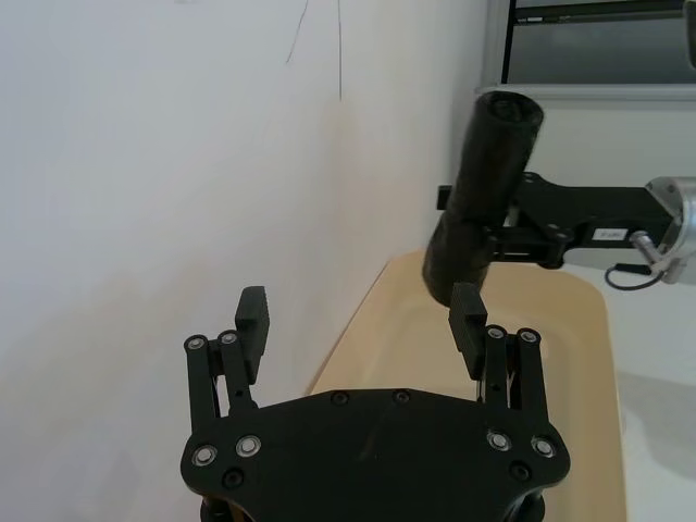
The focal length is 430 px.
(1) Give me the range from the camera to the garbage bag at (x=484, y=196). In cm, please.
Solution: 25.0
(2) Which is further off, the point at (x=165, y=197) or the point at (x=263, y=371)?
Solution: point at (x=263, y=371)
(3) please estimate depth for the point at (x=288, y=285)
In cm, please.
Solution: 36.4
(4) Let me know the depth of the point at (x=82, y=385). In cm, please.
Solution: 18.6
